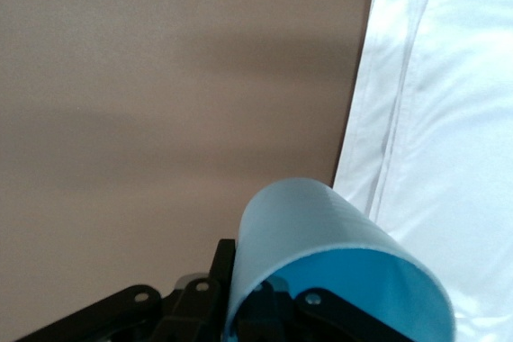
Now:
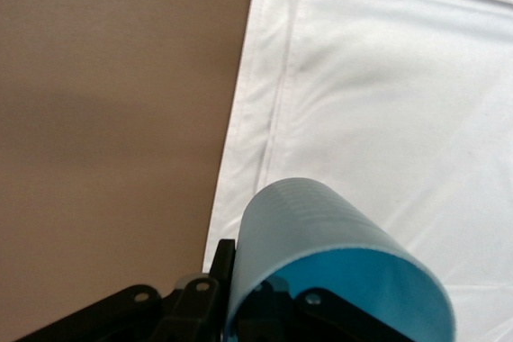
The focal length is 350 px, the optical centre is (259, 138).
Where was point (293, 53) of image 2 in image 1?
[411, 72]
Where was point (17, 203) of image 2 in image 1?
[125, 239]
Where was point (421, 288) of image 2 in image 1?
on the gripper
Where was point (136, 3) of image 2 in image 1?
[249, 28]
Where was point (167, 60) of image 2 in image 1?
[280, 87]
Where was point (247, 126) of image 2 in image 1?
[361, 151]
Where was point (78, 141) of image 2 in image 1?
[187, 175]
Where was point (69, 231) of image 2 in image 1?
[175, 266]
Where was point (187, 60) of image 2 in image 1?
[300, 86]
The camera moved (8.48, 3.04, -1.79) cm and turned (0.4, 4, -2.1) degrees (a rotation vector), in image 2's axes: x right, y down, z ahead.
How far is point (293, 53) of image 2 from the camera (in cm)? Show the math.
In image 1: (411, 72)
Lens distortion: small
Without the rotation = (411, 72) rotated by (-0.4, -4, 2.1) degrees = (385, 81)
Shift in x = 385 − 293 = 92 px
Pixels from centre = 385 − 259 = 126 px
Depth = (focal length × move right − pixels from centre × move ahead) ÷ shift = (350 × 8.48 − 126 × (-1.79)) ÷ 92 = (2968 − (-225.54)) ÷ 92 = 3193.54 ÷ 92 = 34.7 cm
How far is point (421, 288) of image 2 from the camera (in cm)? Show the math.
In image 1: it moves with the camera, so can't triangulate
Depth by eye ≈ 14.9 cm
